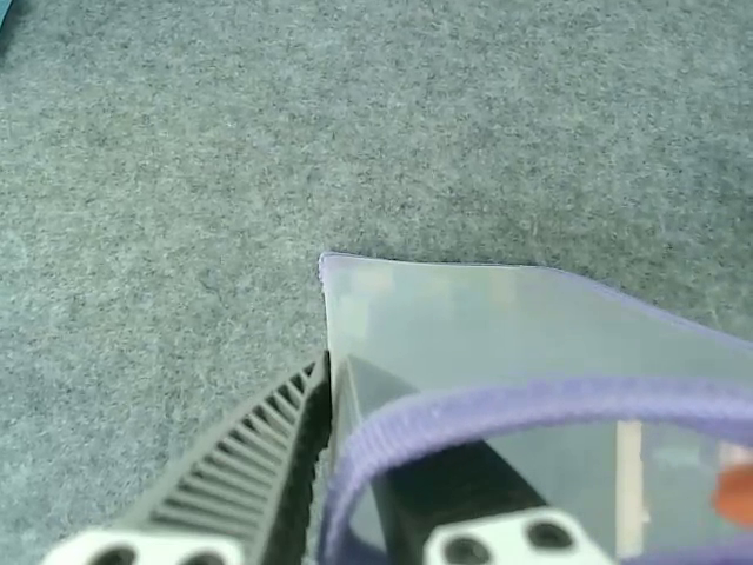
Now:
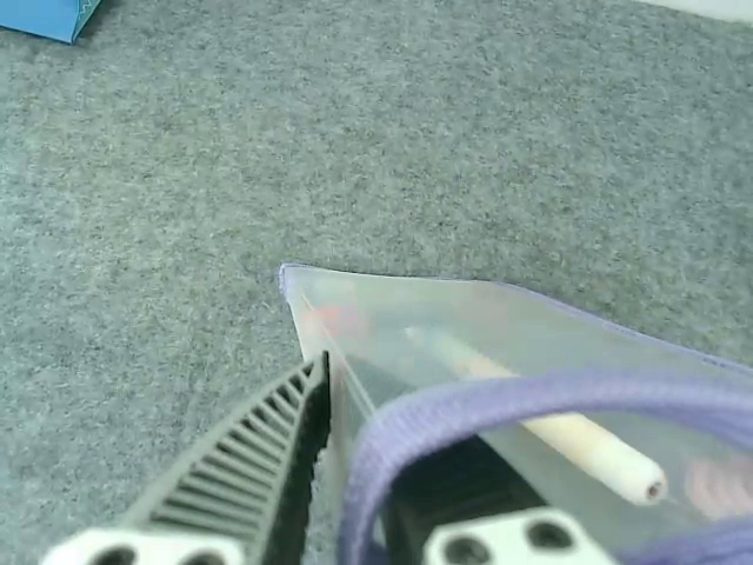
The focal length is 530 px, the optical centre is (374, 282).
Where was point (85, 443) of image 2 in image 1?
[73, 487]
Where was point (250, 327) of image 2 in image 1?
[219, 347]
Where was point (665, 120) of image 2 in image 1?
[633, 53]
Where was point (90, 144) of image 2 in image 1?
[24, 174]
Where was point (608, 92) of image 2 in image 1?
[569, 29]
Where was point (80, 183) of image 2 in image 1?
[21, 218]
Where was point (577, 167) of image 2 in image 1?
[542, 121]
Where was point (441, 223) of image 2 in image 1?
[403, 205]
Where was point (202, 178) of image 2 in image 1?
[147, 194]
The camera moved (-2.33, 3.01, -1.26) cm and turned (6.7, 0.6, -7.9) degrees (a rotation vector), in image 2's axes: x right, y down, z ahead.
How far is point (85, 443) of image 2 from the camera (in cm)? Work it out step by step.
Match in image 1: (73, 487)
Lens distortion: small
With the camera's turn undone = (73, 487) rotated by (-6.7, -0.6, 7.9) degrees = (19, 516)
Parallax in y = 516 − 443 = 73 px
Pixels from centre = 516 − 282 = 234 px
Depth = (focal length × move down − pixels from centre × move ahead) ÷ parallax = (530 × 3.01 − 234 × (-1.26)) ÷ 73 = (1595.3 − (-294.84)) ÷ 73 = 1890.14 ÷ 73 = 25.9 cm
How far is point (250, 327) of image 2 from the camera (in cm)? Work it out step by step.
Match in image 1: (219, 347)
Lens distortion: small
With the camera's turn undone = (219, 347) rotated by (-6.7, -0.6, 7.9) degrees = (198, 388)
Parallax in y = 388 − 327 = 61 px
Pixels from centre = 388 − 282 = 106 px
Depth = (focal length × move down − pixels from centre × move ahead) ÷ parallax = (530 × 3.01 − 106 × (-1.26)) ÷ 61 = (1595.3 − (-133.56)) ÷ 61 = 1728.86 ÷ 61 = 28.3 cm
